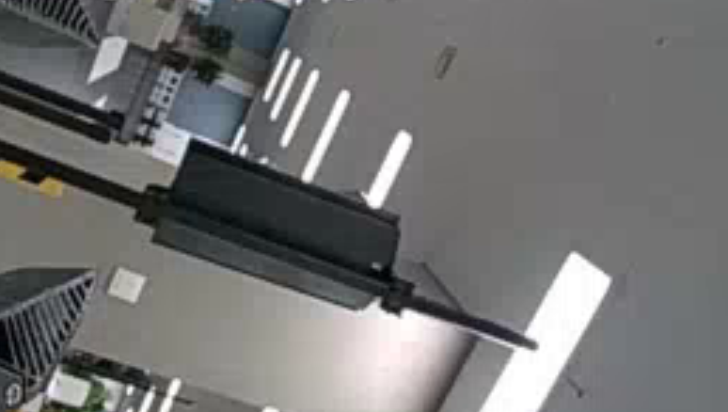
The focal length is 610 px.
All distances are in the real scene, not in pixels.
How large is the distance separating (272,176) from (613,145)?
144.0cm

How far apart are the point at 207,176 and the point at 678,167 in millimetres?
1581

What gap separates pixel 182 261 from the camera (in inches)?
94.87

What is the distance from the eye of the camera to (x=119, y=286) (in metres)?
2.375

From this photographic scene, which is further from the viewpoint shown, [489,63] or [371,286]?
[489,63]

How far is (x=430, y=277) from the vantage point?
331.1 centimetres

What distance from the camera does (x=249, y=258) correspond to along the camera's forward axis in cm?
179.8

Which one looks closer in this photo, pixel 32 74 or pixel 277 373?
pixel 277 373

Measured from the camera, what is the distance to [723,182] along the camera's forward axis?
2.000 metres

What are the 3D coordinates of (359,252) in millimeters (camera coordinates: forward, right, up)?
(1865, -19, -138)

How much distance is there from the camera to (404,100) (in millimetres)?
4826

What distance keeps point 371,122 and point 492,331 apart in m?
3.658

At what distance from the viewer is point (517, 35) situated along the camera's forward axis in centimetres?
351.1

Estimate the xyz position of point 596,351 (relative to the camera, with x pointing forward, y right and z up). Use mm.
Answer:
(2224, 786, -493)

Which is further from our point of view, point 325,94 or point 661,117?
point 325,94

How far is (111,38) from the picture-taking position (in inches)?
243.43

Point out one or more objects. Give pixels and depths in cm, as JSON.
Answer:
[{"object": "ceiling lights", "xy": [520, 385], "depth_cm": 250.6}]

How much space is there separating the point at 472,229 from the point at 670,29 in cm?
129.5
